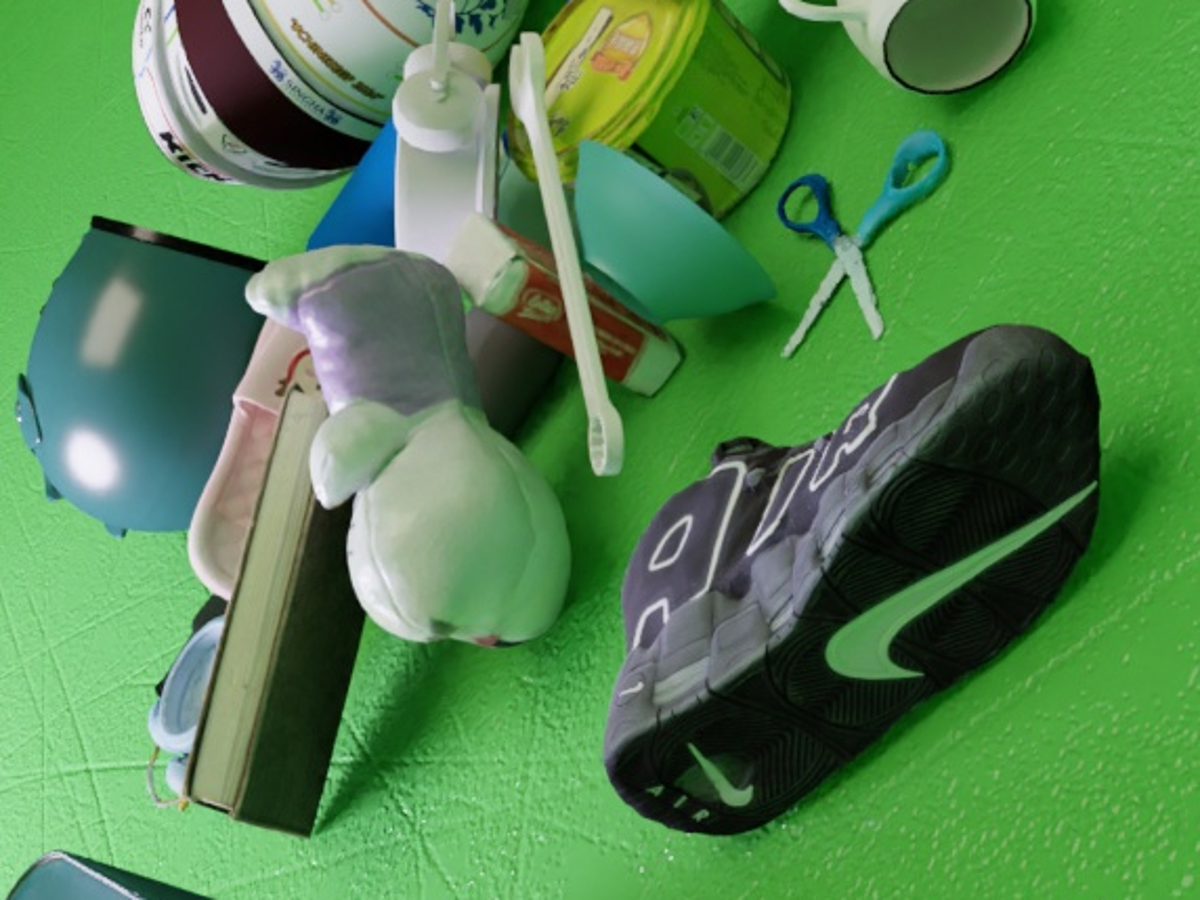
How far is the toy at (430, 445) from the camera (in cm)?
92.7
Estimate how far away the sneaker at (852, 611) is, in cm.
76.8
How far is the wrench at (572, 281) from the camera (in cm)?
93.1
